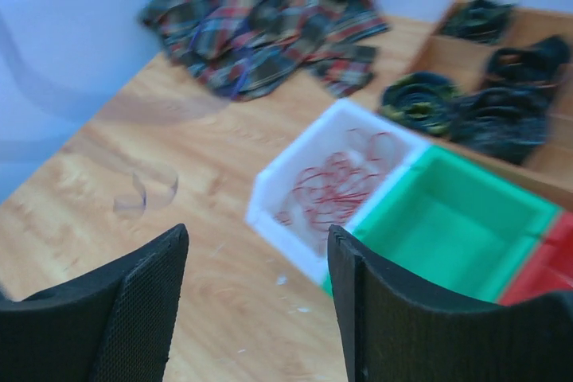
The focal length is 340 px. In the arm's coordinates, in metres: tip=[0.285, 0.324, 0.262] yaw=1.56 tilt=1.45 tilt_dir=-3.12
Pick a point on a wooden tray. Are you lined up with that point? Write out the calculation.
Wooden tray: pixel (564, 173)
Going straight down, the gripper lands at: (319, 336)
Error right in the picture ≈ 0.285 m
Error up in the picture ≈ 0.157 m
Picture right, in the arm's axes = (cos(yaw), sin(yaw)) = (cos(1.56), sin(1.56)) = (0.011, 1.000)
Picture up, in the arm's axes = (-sin(yaw), cos(yaw)) = (-1.000, 0.011)
Move = error right × picture right + error up × picture up = 0.285 × (0.011, 1.000) + 0.157 × (-1.000, 0.011) = (-0.154, 0.287) m
New position = tip + move = (0.285, 0.324) + (-0.154, 0.287) = (0.131, 0.611) m
Distance to move = √((-0.154)² + 0.287²) = 0.326 m
Lined up (within 0.02 m)? 0.326 ≥ 0.02, so no
